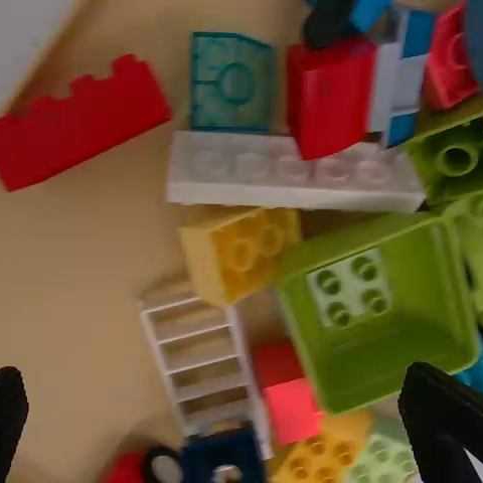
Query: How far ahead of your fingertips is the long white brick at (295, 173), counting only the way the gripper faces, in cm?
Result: Looks like 7.5cm.
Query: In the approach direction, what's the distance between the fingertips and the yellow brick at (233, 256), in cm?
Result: Close to 6.4cm.
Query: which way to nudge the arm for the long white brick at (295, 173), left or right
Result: The long white brick at (295, 173)? right.
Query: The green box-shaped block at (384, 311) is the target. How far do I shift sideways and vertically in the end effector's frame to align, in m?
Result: You'd move 0.073m to the right and 0.026m down.
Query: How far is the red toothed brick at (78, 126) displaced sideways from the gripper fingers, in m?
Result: Maybe 0.047m to the left.
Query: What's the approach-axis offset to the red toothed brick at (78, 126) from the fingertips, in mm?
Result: Approximately 69mm.
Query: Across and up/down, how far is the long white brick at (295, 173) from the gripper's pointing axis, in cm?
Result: Move 3.0cm to the right and 3.2cm up.
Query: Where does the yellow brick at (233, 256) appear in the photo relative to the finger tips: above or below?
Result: The yellow brick at (233, 256) appears above the finger tips in the photo.
